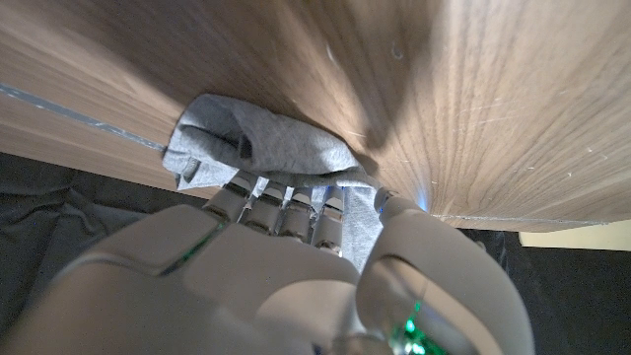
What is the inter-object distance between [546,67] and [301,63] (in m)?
0.102

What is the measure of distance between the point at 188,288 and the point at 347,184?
103mm

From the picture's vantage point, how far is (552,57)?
0.281 ft

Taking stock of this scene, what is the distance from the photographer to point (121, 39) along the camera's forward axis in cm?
9.2

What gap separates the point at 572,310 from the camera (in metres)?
0.801

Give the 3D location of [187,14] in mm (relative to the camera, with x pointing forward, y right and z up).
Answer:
(80, -45, 57)

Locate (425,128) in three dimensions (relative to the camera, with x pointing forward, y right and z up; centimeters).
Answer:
(13.8, 7.2, 3.2)

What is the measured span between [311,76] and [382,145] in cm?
8.3

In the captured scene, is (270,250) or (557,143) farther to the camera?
(557,143)

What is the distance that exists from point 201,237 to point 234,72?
2.90 inches

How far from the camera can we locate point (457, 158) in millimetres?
175

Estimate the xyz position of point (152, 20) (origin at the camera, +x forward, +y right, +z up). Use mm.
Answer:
(83, -61, 57)

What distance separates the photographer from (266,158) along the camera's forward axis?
11.5cm

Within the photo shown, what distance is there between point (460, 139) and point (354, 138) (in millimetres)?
71

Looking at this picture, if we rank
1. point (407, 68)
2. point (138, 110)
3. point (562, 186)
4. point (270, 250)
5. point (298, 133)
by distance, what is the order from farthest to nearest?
point (562, 186) > point (138, 110) > point (298, 133) > point (407, 68) > point (270, 250)

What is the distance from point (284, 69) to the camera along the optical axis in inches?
3.96

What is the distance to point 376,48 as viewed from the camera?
0.284ft

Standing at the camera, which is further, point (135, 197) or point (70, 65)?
point (135, 197)

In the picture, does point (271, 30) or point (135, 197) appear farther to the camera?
point (135, 197)

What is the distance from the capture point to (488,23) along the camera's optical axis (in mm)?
74

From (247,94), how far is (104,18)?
58mm

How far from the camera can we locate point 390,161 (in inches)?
7.44

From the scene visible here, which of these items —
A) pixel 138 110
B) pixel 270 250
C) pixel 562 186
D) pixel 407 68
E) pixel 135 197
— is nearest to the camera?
pixel 270 250
